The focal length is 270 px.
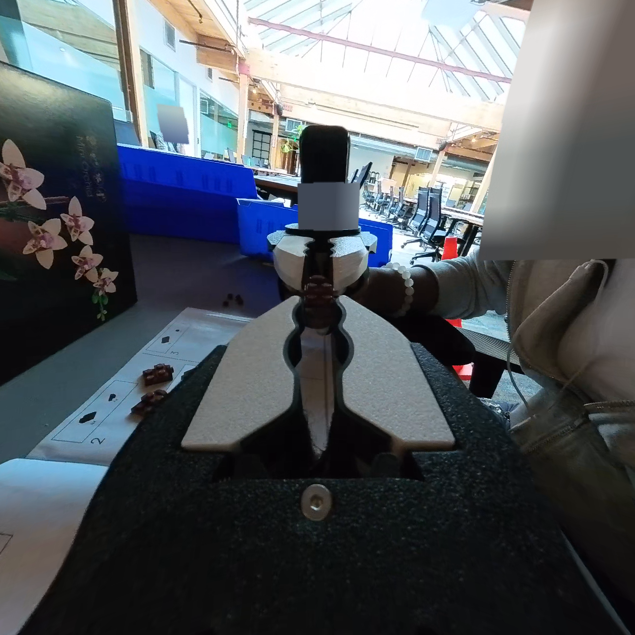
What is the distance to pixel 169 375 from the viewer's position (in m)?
0.213

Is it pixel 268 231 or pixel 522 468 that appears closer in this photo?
pixel 522 468

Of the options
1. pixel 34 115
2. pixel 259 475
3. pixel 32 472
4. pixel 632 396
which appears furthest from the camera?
pixel 632 396

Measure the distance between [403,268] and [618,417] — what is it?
231 mm

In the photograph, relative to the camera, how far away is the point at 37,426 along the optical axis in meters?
0.163

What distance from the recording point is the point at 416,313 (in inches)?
14.71

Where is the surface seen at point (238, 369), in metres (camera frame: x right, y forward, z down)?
(-0.025, 0.085, 0.016)

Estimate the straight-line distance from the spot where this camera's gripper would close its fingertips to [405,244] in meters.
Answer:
4.422

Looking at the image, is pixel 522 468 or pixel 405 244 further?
pixel 405 244

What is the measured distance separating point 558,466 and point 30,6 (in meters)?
6.154

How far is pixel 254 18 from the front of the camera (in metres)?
4.628

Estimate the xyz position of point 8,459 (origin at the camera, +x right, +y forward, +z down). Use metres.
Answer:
(-0.167, 0.144, 0.077)

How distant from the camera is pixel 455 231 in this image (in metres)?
4.023

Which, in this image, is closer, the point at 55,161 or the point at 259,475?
the point at 259,475

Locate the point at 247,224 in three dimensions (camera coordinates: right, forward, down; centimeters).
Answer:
(-12.8, 48.8, -17.0)

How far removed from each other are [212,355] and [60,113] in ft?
0.757

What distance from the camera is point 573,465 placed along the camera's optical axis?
0.237 meters

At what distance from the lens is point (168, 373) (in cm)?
21.4

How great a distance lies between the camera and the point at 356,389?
7.7 centimetres

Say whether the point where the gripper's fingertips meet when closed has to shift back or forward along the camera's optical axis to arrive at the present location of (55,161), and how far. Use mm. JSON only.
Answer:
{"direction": "forward", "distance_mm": 43}

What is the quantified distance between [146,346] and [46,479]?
124 mm

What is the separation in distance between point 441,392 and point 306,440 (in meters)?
0.135

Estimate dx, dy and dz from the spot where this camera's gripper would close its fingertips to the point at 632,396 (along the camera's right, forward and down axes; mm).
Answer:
(239, 58, 69)

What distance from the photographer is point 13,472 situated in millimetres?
133

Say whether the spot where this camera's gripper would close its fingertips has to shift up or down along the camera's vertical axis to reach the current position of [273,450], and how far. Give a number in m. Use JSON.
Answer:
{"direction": "down", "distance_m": 0.044}

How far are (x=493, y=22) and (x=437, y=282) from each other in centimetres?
631.6

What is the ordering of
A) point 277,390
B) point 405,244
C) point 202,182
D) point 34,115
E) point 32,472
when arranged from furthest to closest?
1. point 405,244
2. point 202,182
3. point 34,115
4. point 32,472
5. point 277,390
